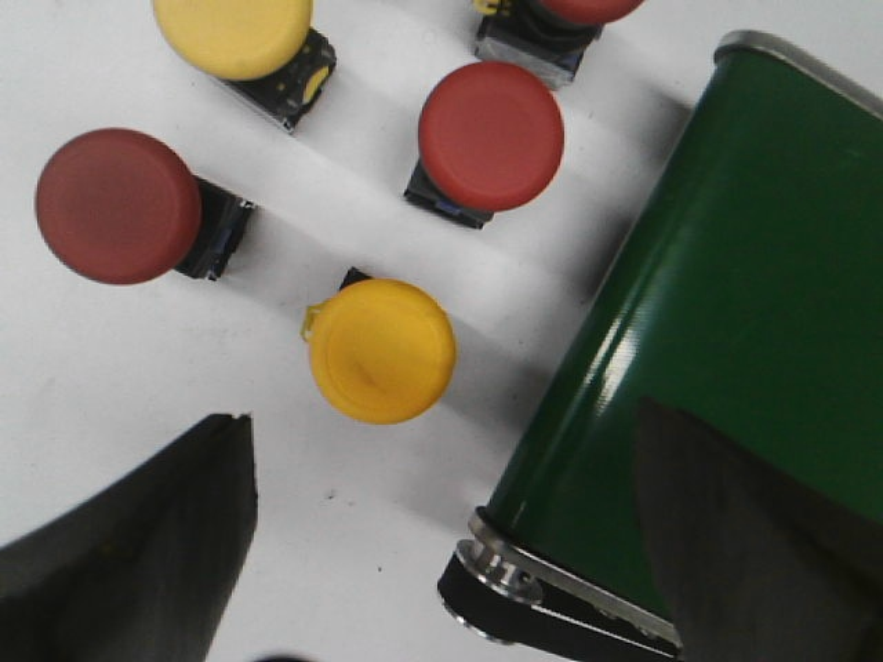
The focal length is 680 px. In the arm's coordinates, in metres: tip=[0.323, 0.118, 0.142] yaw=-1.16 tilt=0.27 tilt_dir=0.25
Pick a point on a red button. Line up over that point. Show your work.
Red button: at (117, 196)
Where the gripper would land: (424, 406)
Gap right in the picture ~ -0.077 m
Gap up in the picture ~ 0.051 m
Picture right, in the arm's axes = (cos(yaw), sin(yaw)) = (cos(-1.16), sin(-1.16)) = (0.399, -0.917)
Picture up, in the arm's axes = (-sin(yaw), cos(yaw)) = (0.917, 0.399)
Move = gap right * picture right + gap up * picture up = -0.077 * (0.399, -0.917) + 0.051 * (0.917, 0.399) = (0.016, 0.091) m
New position = tip + move = (0.323, 0.118) + (0.016, 0.091) = (0.339, 0.209) m
Distance to move = sqrt(0.016**2 + 0.091**2) = 0.092 m
Lined up before moving (within 0.02 m)? 0.092 >= 0.02, so no
